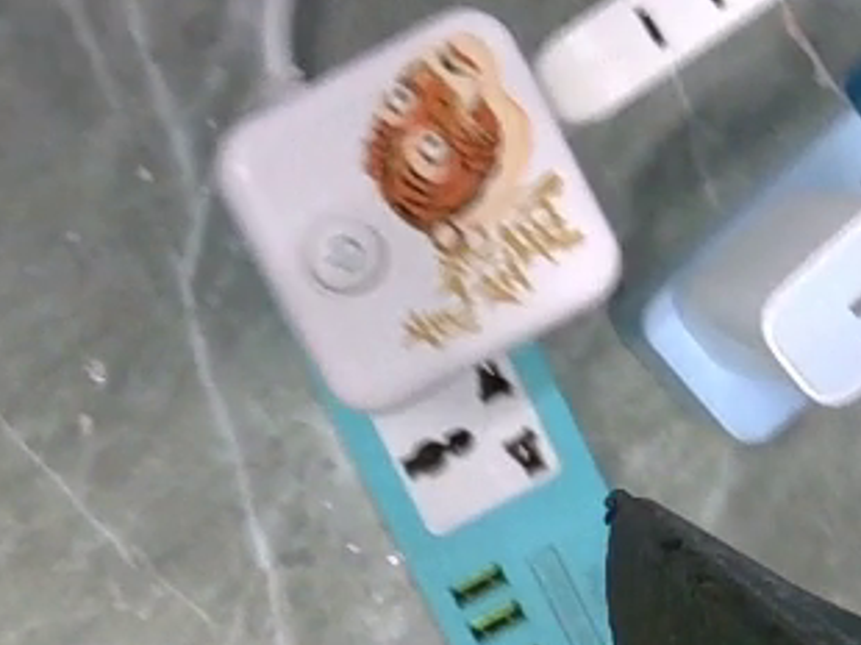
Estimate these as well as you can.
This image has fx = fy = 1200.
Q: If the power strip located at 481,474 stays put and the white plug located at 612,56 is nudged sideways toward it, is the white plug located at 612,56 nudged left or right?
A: Left.
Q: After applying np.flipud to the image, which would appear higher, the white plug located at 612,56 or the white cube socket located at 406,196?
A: The white cube socket.
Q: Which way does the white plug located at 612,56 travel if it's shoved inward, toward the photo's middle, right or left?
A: Left.
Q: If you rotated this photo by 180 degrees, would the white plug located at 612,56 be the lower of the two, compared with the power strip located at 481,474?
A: Yes.
